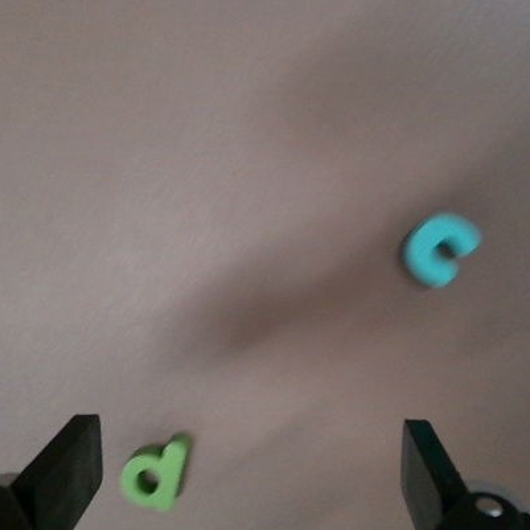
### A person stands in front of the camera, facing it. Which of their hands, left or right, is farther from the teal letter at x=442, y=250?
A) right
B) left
A)

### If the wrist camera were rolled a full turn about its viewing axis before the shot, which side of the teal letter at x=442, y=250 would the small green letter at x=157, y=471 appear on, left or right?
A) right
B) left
B)

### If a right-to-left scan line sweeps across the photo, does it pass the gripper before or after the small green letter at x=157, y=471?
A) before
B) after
A)

